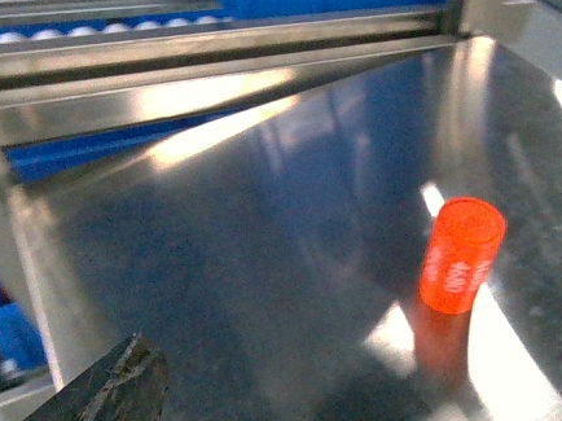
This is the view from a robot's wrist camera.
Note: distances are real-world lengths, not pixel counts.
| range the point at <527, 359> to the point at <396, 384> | 10.0 cm |
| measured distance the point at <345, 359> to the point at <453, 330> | 8.7 cm |
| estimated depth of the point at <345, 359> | 37.2 cm |
